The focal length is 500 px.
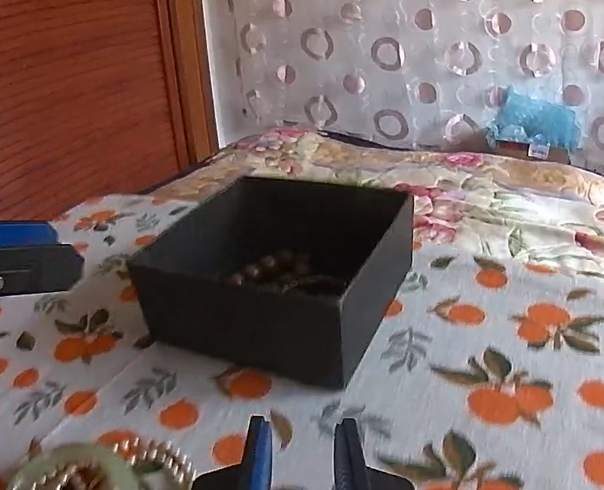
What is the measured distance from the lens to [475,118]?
198.9 centimetres

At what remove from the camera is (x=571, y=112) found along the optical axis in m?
1.76

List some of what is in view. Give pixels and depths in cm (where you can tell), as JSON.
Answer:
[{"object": "cloth", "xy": [585, 412], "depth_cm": 20.6}, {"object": "gold bead chain", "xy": [136, 467]}]

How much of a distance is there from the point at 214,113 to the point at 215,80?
6.96 inches

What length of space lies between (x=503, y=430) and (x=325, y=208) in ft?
0.61

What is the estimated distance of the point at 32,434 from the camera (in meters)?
0.22

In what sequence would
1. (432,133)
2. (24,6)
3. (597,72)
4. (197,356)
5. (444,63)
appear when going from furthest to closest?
1. (432,133)
2. (444,63)
3. (597,72)
4. (24,6)
5. (197,356)

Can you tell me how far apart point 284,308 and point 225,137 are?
2404 millimetres

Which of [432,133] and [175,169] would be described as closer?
[175,169]

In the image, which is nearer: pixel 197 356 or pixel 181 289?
pixel 181 289

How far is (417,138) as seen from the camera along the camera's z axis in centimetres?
213.1

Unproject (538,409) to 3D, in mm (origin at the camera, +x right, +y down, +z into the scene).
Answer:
(116, 77, 213)

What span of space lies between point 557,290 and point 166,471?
259 millimetres

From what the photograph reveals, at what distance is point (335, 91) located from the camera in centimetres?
218.7

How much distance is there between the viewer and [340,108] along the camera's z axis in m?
2.22

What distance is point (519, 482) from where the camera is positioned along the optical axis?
0.586ft

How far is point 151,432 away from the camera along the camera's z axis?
0.737 ft

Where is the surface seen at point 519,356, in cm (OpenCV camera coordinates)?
(11.9, 5.8, 24.7)
